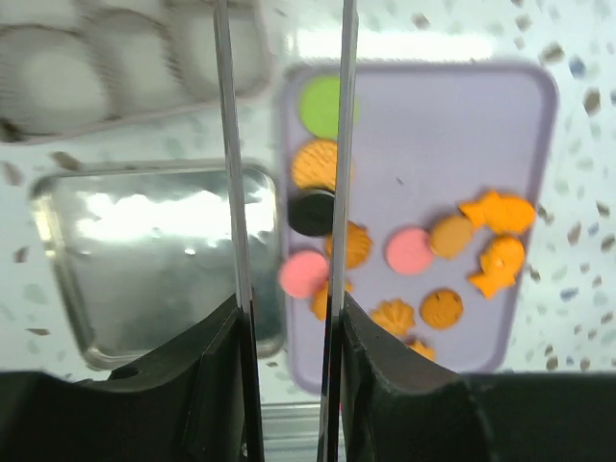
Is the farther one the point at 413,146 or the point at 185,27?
the point at 413,146

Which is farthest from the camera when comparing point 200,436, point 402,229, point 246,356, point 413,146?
point 402,229

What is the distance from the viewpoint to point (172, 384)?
6.1cm

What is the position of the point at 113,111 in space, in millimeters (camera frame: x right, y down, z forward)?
(-146, -89, 270)

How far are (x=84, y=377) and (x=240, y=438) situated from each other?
1.060 feet

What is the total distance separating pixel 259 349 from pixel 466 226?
0.726 feet

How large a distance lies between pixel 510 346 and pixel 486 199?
0.178m

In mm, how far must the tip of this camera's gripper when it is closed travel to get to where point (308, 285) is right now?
175

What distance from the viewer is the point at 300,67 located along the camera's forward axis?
0.276m

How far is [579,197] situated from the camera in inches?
13.32

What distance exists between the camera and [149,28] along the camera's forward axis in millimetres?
245

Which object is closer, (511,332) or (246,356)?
(246,356)

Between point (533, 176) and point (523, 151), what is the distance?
0.025 metres

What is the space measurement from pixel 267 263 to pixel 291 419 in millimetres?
188

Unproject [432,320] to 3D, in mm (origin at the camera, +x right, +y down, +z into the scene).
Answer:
(114, 83, 359)

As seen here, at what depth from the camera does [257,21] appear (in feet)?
0.847

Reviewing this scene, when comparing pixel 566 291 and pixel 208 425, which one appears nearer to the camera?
pixel 208 425

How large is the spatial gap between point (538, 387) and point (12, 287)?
0.400 metres

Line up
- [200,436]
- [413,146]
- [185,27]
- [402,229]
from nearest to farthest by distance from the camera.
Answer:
1. [200,436]
2. [185,27]
3. [413,146]
4. [402,229]

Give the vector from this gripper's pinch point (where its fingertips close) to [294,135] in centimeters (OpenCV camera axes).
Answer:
(-0.7, -10.1, 14.3)

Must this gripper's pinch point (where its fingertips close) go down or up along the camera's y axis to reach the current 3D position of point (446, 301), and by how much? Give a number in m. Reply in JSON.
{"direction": "down", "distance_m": 0.040}

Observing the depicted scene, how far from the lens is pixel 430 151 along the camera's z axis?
0.306m

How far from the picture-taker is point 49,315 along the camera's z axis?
33.1cm

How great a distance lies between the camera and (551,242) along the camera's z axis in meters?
0.353

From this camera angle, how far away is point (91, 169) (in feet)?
0.947

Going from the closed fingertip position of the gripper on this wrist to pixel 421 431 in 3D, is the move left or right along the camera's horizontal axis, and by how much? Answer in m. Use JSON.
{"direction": "right", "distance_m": 0.022}

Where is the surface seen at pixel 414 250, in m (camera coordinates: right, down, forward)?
(0.088, 0.015, 0.329)
